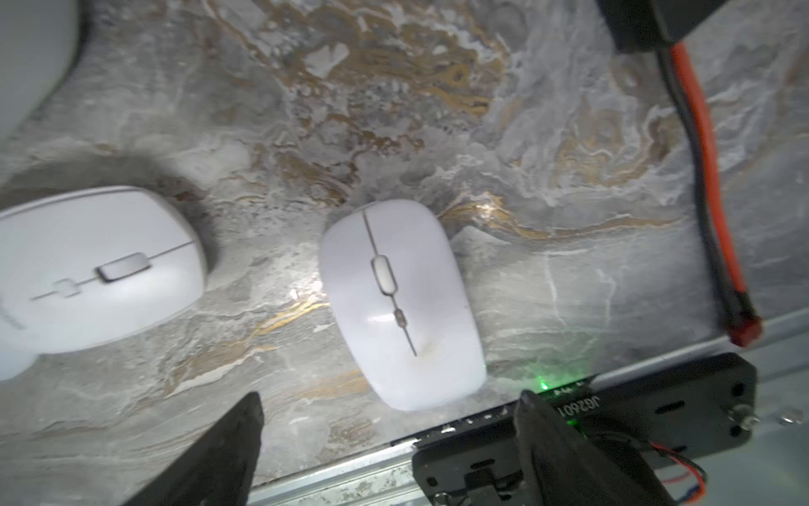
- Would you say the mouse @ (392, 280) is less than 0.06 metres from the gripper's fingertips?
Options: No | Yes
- Yes
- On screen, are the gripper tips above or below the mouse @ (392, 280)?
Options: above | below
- below
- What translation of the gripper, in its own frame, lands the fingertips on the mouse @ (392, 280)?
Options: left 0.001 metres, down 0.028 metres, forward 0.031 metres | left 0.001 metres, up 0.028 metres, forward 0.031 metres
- left 0.001 metres, up 0.028 metres, forward 0.031 metres
